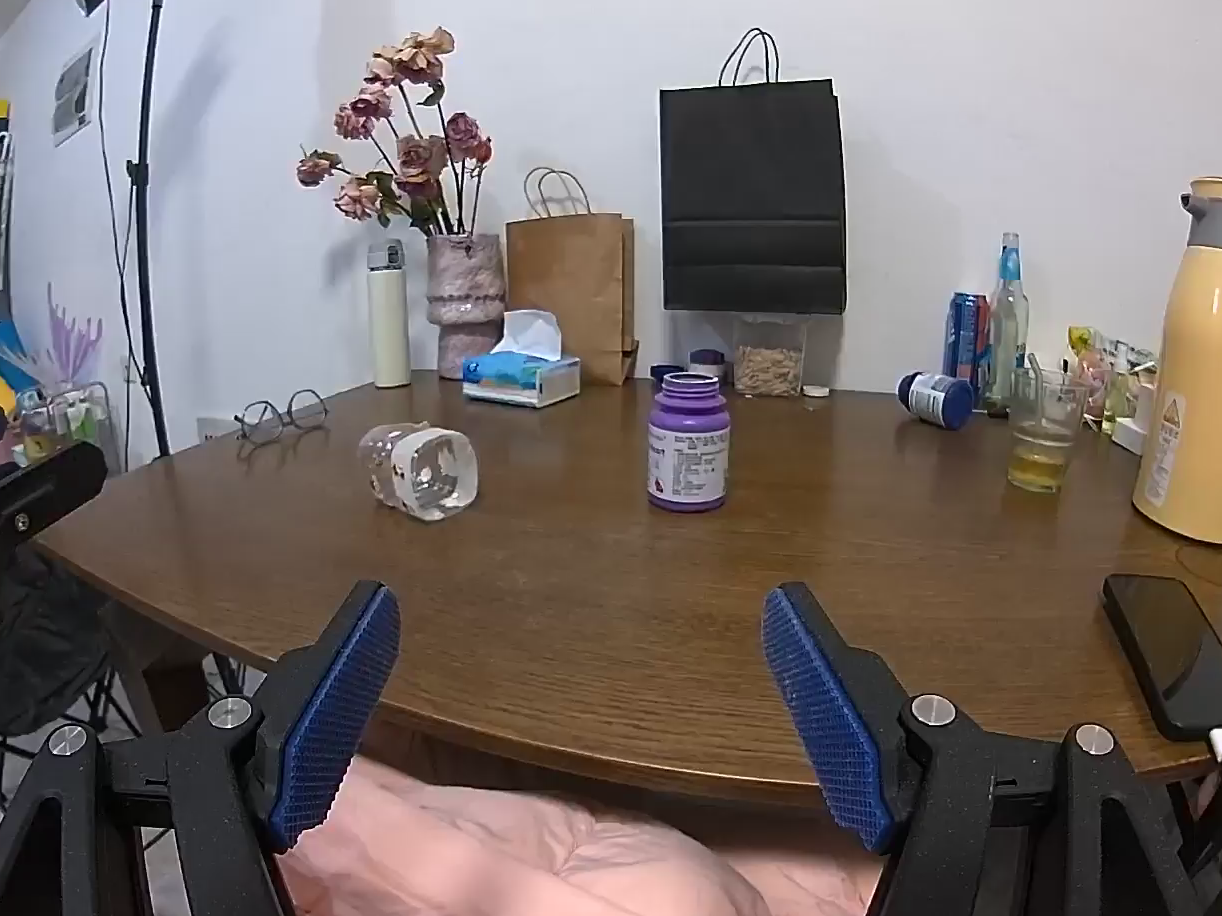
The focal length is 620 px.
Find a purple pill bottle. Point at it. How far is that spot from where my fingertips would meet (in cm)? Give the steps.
Where the fingertips would meet: pixel (588, 590), depth ≈ 12.9 cm
Purple pill bottle: pixel (688, 427), depth ≈ 44.7 cm
Forward = object depth - fingertip depth = 44.7 - 12.9 = 31.8 cm
Right of the fingertips ≈ 7.6 cm
Down from the fingertips ≈ -3.2 cm
Total distance = √(forward² + right² + down²) = √(31.8² + 7.6² + (-3.2)²) = 32.9 cm
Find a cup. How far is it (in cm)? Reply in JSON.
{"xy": [1049, 405], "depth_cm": 45.0}
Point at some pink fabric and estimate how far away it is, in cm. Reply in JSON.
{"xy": [466, 915], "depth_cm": 17.0}
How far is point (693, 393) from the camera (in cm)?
44.8
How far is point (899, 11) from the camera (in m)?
0.710
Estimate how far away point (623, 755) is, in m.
0.224
